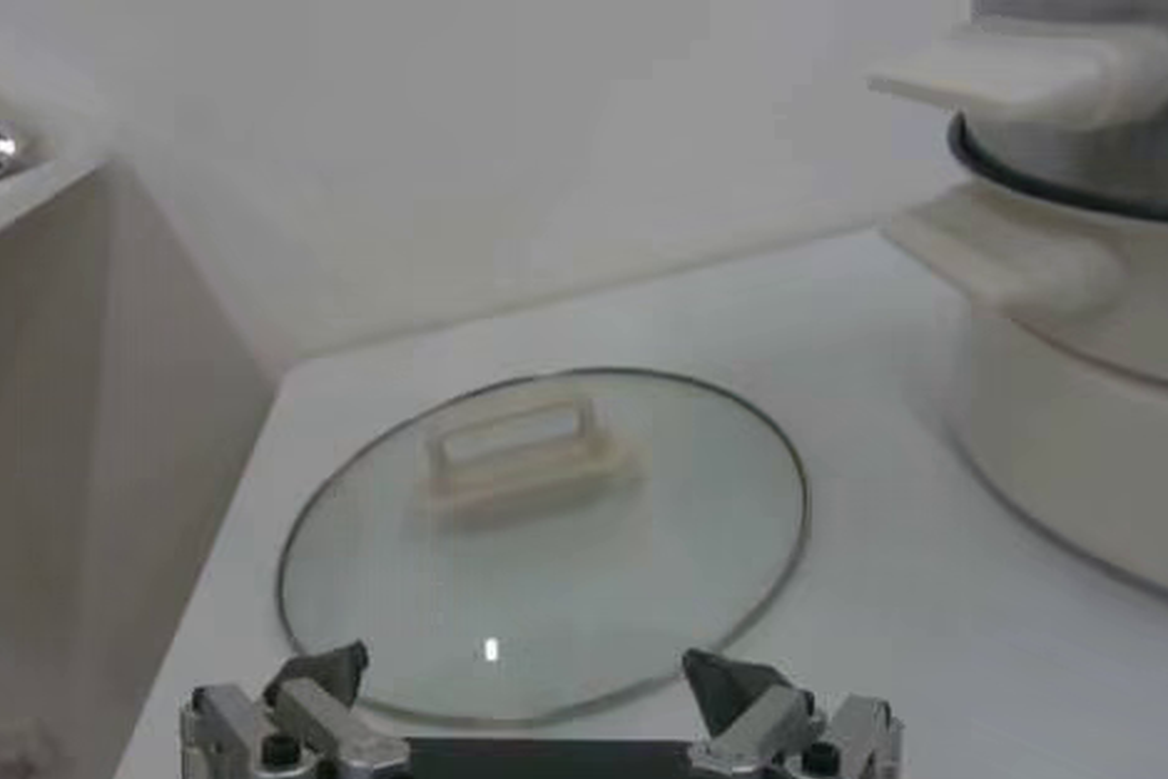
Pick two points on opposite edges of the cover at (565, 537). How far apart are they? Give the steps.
True size ≈ 27.9 cm
Edge pixels: (284, 631), (797, 460)
Size in pixels = √((797 - 284)² + (631 - 460)²) = 541 px
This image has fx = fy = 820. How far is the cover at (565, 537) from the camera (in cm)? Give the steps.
Depth = focal length × true size / size in pixels = 820 × 27.9 / 541 = 42.3 cm
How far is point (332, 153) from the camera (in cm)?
59.6
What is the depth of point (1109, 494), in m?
0.305
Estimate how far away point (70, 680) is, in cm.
89.9
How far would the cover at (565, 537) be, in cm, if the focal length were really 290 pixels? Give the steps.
Depth = focal length × true size / size in pixels = 290 × 27.9 / 541 = 15.0 cm
